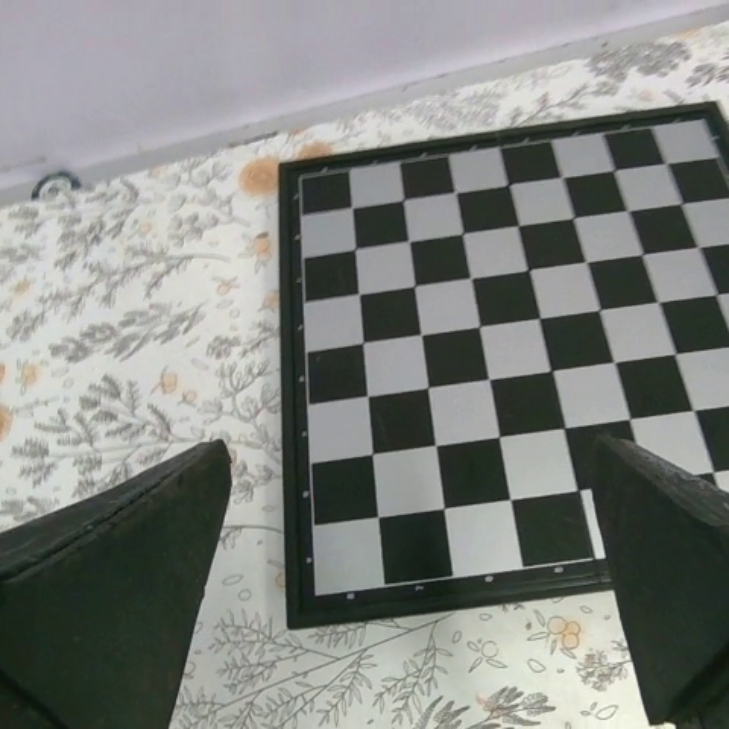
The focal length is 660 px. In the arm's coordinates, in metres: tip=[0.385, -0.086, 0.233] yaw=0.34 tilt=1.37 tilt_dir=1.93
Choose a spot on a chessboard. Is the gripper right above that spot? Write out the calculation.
Chessboard: at (544, 299)
Where the gripper would land: (444, 602)
Gap right in the picture: about 0.064 m
Gap up in the picture: about 0.175 m
Picture right, in the arm's axes = (cos(yaw), sin(yaw)) = (cos(0.34), sin(0.34)) = (0.943, 0.333)
Picture up, in the arm's axes = (-sin(yaw), cos(yaw)) = (-0.333, 0.943)
Move = gap right * picture right + gap up * picture up = 0.064 * (0.943, 0.333) + 0.175 * (-0.333, 0.943) = (0.002, 0.186) m
Target = tip + move = (0.385, -0.086) + (0.002, 0.186) = (0.387, 0.100) m
Distance to move = sqrt(0.002^2 + 0.186^2) = 0.186 m
Lined up (within 0.02 m)? 0.186 >= 0.02, so no
